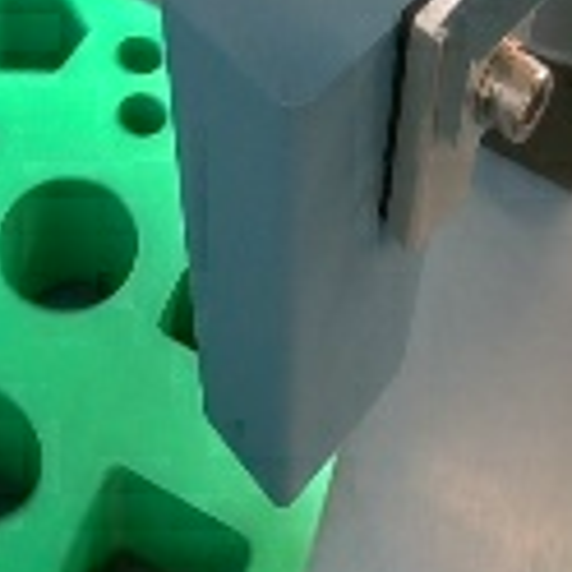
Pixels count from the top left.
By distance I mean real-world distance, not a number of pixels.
straight-line distance the point at (260, 76) to the point at (89, 560) - 17.6 centimetres.
farthest of the point at (89, 560) and the point at (260, 76) - The point at (89, 560).
the point at (458, 412) vs the point at (43, 468) closest - The point at (43, 468).
the point at (509, 108) z distance from camera - 11.1 centimetres.
the point at (426, 408) z distance from camera - 32.8 centimetres.
distance from camera to the point at (477, 546) - 29.8 centimetres.
real distance the point at (477, 546) to the point at (458, 412) - 4.9 centimetres.
